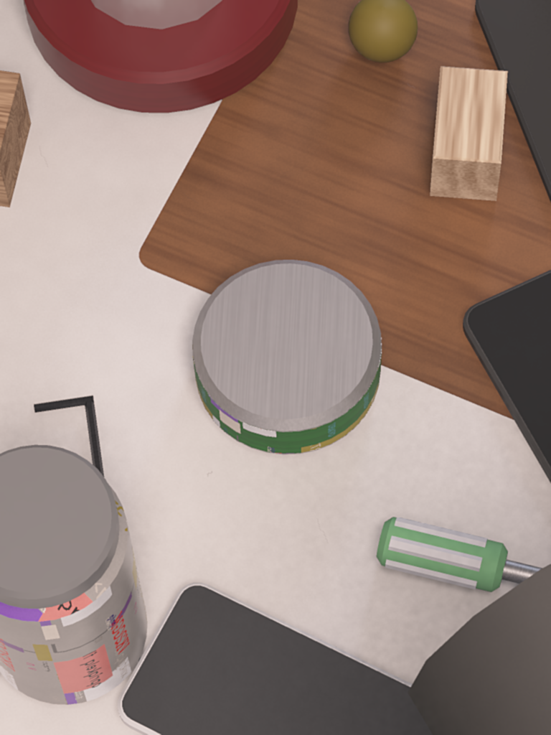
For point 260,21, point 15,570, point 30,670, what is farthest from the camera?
point 260,21

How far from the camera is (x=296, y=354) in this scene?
42.72 inches

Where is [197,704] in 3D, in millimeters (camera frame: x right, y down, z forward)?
(-33, 145, 1047)

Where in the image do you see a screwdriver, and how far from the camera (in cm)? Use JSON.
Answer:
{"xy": [448, 555], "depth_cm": 105.7}

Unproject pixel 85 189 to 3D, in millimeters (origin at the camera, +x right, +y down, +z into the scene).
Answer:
(-91, -85, 1163)

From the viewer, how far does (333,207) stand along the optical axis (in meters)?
1.156

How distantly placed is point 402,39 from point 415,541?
10.04 inches

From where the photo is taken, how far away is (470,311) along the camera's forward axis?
3.682 ft

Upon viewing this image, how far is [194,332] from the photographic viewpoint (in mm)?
1095

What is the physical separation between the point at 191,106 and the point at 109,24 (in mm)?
56

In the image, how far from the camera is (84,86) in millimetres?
1172

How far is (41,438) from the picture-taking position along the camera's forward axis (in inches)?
43.67

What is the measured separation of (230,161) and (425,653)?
0.858 ft

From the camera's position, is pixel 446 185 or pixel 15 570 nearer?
pixel 15 570

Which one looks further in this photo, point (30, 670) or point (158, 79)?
point (158, 79)

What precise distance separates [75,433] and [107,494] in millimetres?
164

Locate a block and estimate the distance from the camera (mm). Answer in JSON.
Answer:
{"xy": [468, 133], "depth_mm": 1127}

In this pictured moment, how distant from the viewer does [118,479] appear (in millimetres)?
1100

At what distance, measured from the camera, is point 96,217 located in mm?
1156
